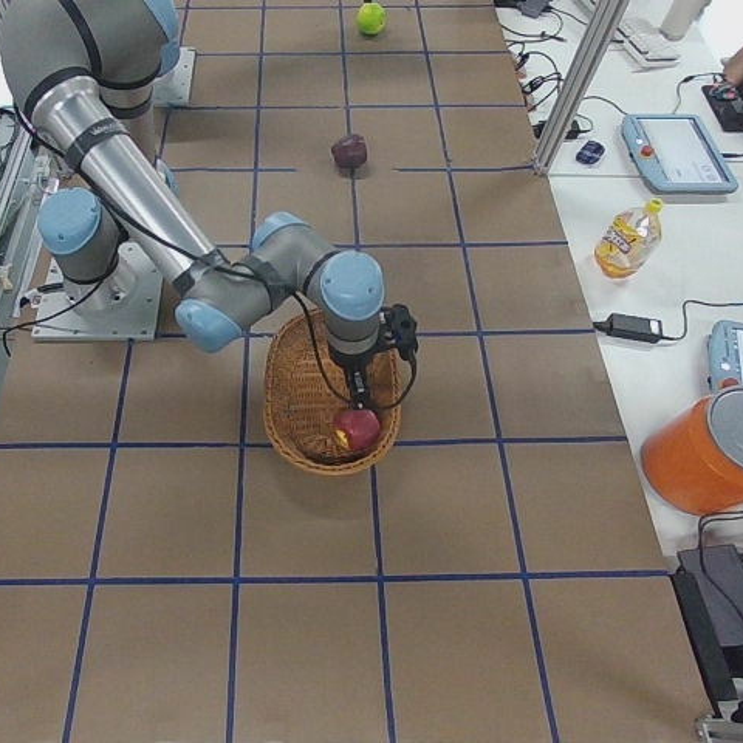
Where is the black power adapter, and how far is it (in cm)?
(644, 328), 125.5 cm
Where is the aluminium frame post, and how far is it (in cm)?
(568, 113), 125.5 cm
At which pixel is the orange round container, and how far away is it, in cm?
(728, 449), 91.6 cm
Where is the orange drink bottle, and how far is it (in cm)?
(632, 236), 125.1 cm
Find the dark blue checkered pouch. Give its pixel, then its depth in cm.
(590, 152), 152.6 cm
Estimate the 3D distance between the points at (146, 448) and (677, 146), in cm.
155.9
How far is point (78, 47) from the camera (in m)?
0.675
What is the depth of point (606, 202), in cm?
146.2
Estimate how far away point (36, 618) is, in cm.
91.8
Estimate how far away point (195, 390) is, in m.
1.118
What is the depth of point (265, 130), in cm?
149.4
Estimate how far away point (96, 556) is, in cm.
96.7
